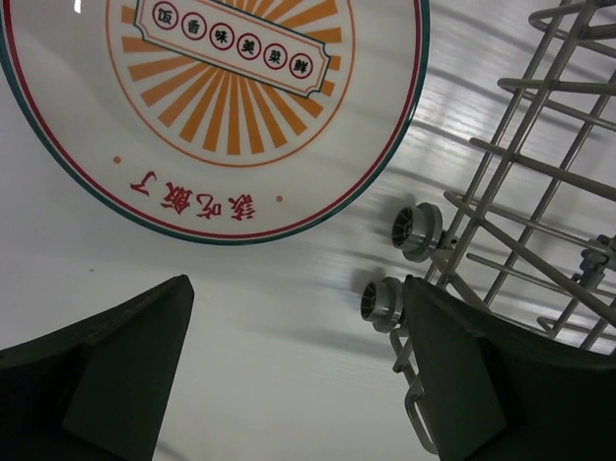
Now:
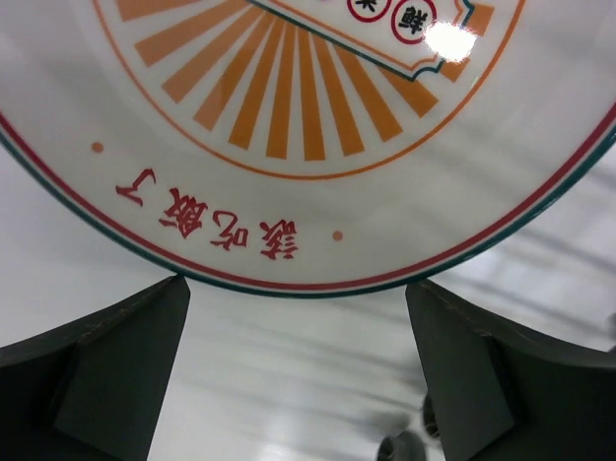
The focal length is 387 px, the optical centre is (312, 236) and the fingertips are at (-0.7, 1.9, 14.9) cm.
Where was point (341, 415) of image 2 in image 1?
[328, 281]
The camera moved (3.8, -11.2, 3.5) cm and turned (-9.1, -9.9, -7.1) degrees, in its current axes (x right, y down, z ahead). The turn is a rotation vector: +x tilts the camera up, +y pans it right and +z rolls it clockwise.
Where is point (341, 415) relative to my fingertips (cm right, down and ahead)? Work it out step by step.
Match in image 1: (328, 281)
Lens distortion: small
Corrected for the turn = (328, 281) rotated by (9.1, 9.9, 7.1) degrees = (394, 225)
Shift in y = 225 - 415 = -190 px
Pixels from centre = 225 - 236 = -11 px
Depth = (focal length · move down - pixels from centre · move ahead) / shift = (387 · (-11.2) - (-11) · 3.5) / (-190) = (-4334.4 - (-38.5)) / (-190) = -4295.9 / (-190) = 22.6 cm
Right of the camera = (x - centre x) · depth / focal length = (341 - 312) · 22.6 / 387 = 1.7 cm
Down from the camera = (y - centre y) · depth / focal length = (415 - 236) · 22.6 / 387 = 10.5 cm
From the fingertips = (right, down, depth) - fingertips = (1.7, 10.5, 22.6) - (-0.7, 1.9, 14.9) = (2.4, 8.6, 7.7) cm
Between the fingers? no
